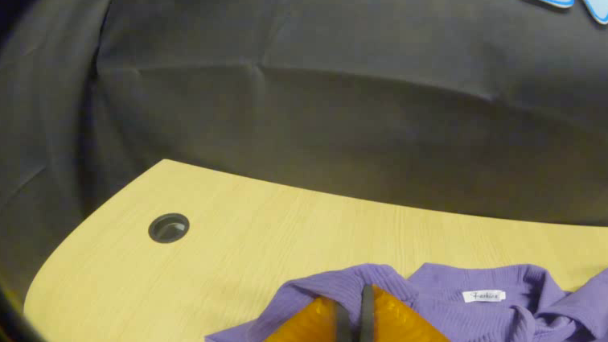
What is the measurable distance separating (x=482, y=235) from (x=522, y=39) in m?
0.31

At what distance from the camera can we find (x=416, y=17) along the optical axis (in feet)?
0.80

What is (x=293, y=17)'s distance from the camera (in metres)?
0.30

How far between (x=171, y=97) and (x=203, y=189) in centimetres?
24.1

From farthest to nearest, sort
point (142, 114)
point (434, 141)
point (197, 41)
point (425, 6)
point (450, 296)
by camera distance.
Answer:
point (142, 114) → point (197, 41) → point (434, 141) → point (425, 6) → point (450, 296)

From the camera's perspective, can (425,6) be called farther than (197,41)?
No

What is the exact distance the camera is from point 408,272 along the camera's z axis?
23.4 centimetres

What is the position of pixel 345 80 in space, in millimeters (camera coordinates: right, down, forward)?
(51, -136, 319)

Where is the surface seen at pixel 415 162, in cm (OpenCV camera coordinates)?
(15.8, -1.4, 34.1)

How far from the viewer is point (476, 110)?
0.885 ft

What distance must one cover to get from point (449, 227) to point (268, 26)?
1.351 feet

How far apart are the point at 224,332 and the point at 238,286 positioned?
0.216 feet

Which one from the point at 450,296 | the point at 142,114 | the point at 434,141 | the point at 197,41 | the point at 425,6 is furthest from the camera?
the point at 142,114

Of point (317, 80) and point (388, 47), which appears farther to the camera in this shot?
point (317, 80)

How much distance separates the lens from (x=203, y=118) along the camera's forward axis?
1.449 ft

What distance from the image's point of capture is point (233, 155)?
455mm

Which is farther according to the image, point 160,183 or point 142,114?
point 142,114

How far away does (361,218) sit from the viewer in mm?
316

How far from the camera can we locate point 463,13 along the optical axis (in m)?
0.21

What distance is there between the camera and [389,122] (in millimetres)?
326

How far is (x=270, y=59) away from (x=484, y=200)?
41.2 centimetres

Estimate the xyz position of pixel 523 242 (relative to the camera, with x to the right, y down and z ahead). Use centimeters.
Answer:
(29.8, 11.8, 24.8)

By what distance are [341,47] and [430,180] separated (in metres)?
0.25
